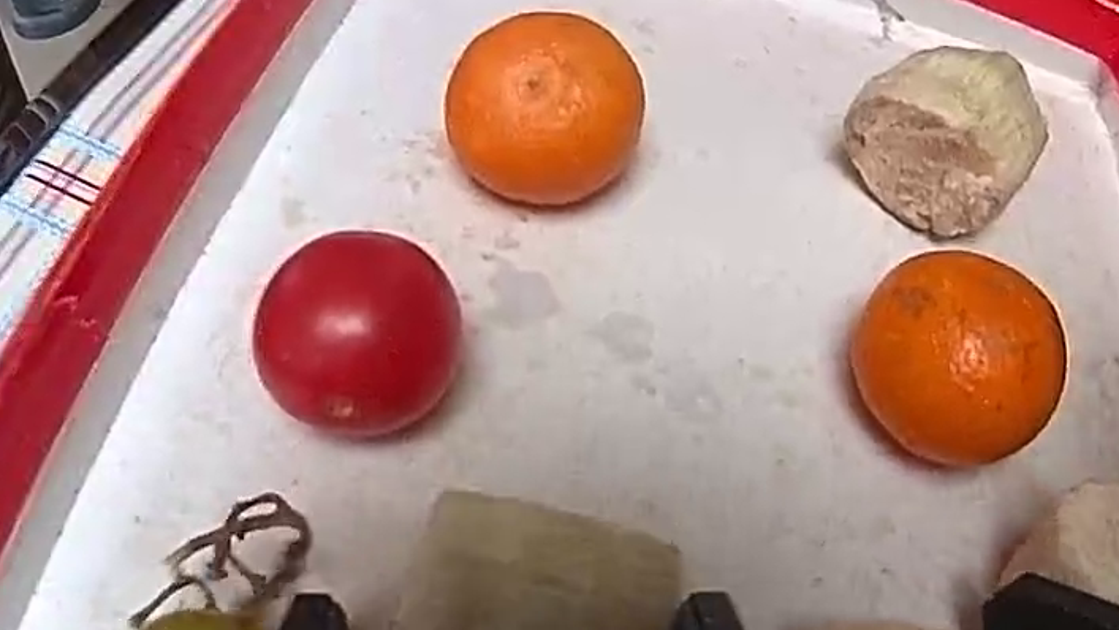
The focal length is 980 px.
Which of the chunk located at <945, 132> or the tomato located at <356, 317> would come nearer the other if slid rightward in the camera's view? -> the tomato
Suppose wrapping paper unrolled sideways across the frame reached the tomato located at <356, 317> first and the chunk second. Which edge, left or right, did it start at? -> left
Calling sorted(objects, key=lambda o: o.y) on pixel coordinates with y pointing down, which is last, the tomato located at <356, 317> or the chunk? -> the tomato
